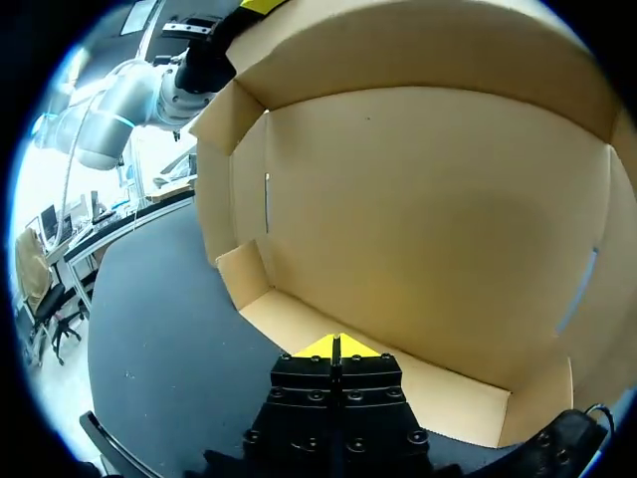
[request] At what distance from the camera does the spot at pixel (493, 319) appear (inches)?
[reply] It's roughly 3.0 in from the lens.
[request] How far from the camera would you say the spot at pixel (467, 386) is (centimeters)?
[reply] That's 8.2 cm.
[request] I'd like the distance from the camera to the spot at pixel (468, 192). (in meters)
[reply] Depth: 0.075 m.
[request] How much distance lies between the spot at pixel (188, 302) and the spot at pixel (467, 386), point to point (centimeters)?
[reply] Approximately 21.5 cm.
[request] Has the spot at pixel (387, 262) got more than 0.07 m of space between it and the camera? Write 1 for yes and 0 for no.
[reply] 1
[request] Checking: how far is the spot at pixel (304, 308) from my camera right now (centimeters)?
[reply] Looks like 15.0 cm.
